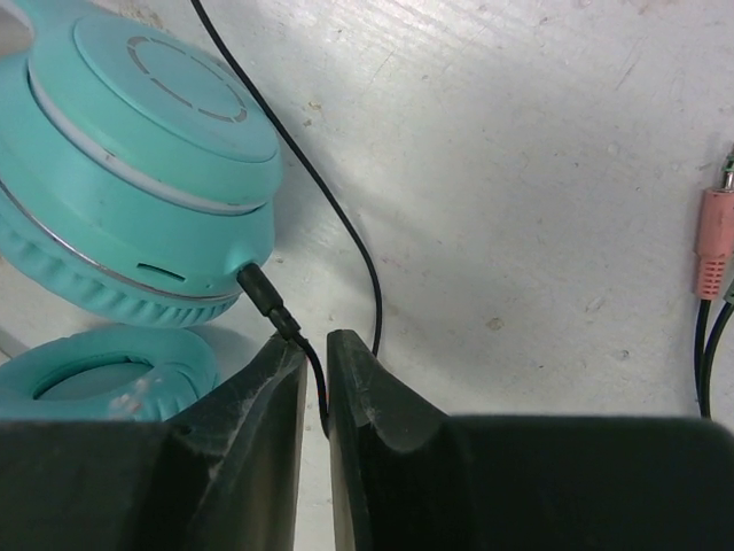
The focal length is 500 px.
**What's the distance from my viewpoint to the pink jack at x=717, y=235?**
Looks like 0.153 m.

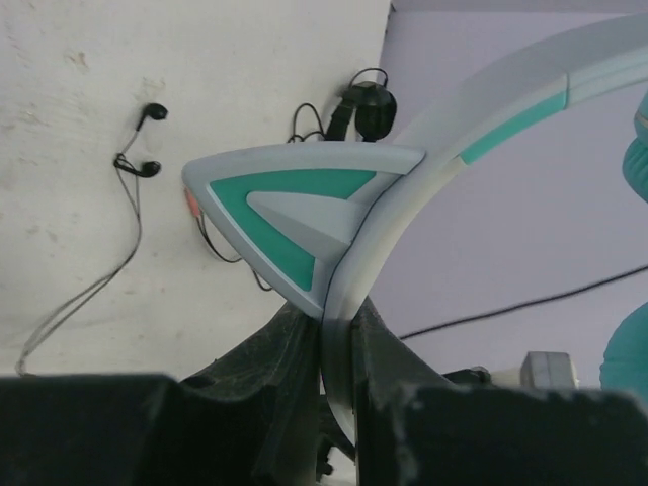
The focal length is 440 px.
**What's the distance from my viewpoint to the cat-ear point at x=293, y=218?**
Looks like 0.103 m.

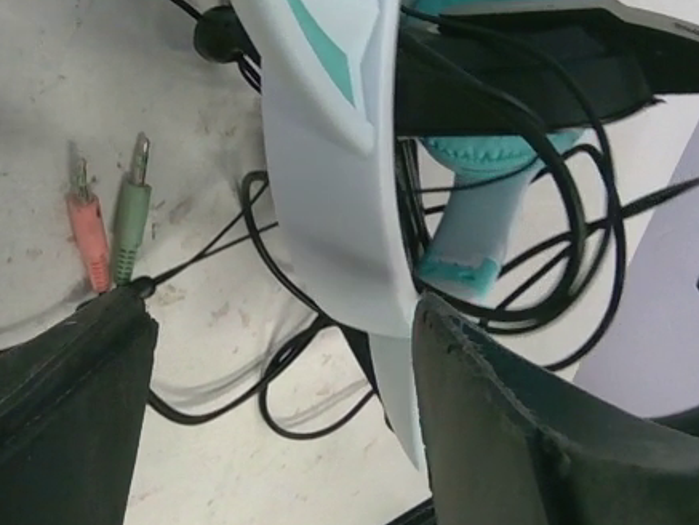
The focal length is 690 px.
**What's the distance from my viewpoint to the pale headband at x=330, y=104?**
Looks like 0.126 m.

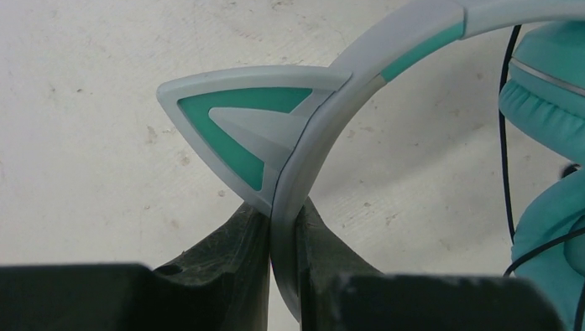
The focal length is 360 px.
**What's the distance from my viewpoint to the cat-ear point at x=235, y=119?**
Looks like 0.102 m.

